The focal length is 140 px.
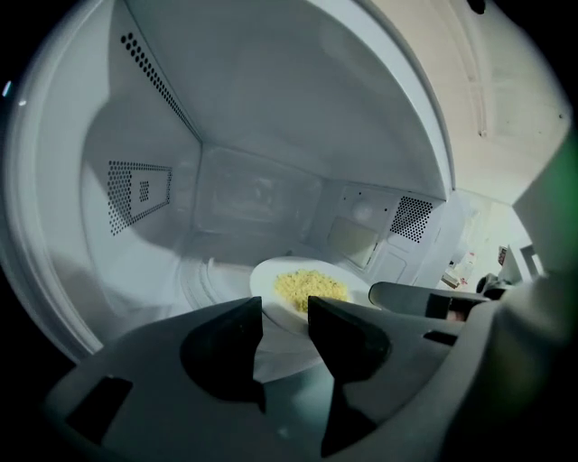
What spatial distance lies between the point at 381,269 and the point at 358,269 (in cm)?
4.2

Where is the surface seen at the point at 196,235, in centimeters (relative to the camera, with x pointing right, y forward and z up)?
(-17.8, 23.6, -0.7)

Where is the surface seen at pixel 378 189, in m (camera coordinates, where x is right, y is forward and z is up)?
(0.150, 0.198, 0.069)

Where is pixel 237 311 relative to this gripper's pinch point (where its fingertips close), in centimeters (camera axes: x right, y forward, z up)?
(-3.7, -4.1, 0.7)

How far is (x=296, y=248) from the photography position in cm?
30.2

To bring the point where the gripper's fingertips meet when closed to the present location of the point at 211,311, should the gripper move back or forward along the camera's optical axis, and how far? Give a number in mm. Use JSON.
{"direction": "back", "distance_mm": 47}

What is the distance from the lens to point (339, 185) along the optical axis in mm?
281

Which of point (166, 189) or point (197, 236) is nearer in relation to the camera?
point (166, 189)

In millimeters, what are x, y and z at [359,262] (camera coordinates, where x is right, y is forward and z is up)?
(126, 221, -55)

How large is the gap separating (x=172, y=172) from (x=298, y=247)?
27.6 cm

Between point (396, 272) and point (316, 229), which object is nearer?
point (396, 272)

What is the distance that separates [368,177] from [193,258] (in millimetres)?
290

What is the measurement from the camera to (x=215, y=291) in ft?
0.416

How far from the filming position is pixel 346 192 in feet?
0.858

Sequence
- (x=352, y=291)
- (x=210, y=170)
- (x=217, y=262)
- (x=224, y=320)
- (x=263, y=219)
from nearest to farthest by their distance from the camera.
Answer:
(x=224, y=320) → (x=352, y=291) → (x=217, y=262) → (x=210, y=170) → (x=263, y=219)

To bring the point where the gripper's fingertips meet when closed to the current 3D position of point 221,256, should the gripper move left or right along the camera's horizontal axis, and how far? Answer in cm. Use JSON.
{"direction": "left", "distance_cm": 11.1}

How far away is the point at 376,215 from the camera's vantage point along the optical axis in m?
0.202

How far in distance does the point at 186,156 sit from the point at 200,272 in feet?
0.568

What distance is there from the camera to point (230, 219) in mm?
287

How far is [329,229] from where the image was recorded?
29.9 cm

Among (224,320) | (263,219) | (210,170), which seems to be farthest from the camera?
(263,219)

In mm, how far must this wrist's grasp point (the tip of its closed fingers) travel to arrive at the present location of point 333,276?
68

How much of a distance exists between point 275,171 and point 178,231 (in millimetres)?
220

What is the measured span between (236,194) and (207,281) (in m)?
0.190

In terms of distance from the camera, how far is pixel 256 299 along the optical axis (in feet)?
0.305

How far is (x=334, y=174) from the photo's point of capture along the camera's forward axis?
25.7cm

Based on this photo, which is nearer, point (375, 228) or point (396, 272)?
point (396, 272)
